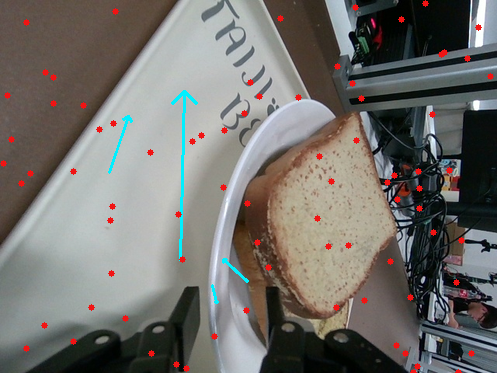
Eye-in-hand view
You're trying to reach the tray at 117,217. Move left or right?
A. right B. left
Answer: B
